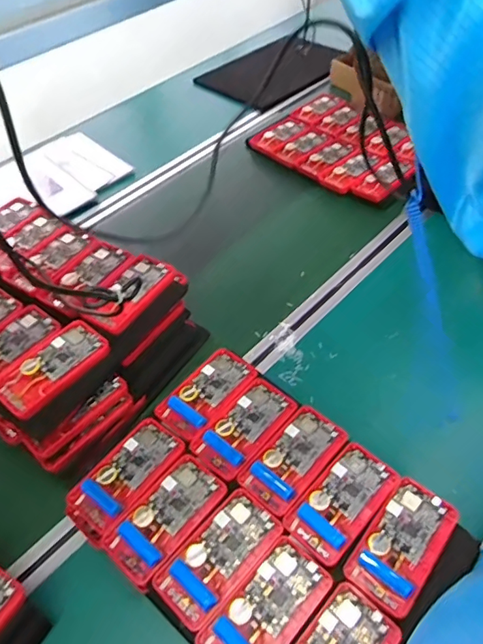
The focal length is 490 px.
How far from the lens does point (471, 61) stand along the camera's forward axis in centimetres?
27.8

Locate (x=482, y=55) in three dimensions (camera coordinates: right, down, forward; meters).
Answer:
(0.136, -0.150, 0.275)

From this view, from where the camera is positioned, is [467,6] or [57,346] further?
[57,346]

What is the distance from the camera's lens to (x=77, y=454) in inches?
22.20

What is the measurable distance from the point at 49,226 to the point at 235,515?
48.2 cm

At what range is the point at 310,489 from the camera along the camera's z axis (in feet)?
1.651

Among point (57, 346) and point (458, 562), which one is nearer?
point (458, 562)

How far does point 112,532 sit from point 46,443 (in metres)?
0.122

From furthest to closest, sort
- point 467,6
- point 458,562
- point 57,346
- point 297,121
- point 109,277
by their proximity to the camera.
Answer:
point 297,121 → point 109,277 → point 57,346 → point 458,562 → point 467,6

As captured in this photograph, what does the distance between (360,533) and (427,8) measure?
0.432 m

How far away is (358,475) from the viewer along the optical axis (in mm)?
513

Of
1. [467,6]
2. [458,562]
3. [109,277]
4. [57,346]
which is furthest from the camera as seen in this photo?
[109,277]

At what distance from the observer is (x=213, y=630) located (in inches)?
16.74

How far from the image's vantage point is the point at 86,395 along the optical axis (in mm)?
560

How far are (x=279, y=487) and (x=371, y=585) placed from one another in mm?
120

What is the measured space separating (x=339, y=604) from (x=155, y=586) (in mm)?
168

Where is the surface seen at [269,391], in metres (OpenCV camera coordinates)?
(0.034, 0.083, 0.583)

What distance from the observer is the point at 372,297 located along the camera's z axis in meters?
0.650

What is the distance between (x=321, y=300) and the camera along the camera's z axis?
736 mm

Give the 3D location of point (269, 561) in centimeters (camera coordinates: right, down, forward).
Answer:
(2.7, 22.6, 46.1)

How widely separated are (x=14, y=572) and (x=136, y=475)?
16.4cm

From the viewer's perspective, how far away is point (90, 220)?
93.8 centimetres

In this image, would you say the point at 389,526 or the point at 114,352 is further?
the point at 114,352
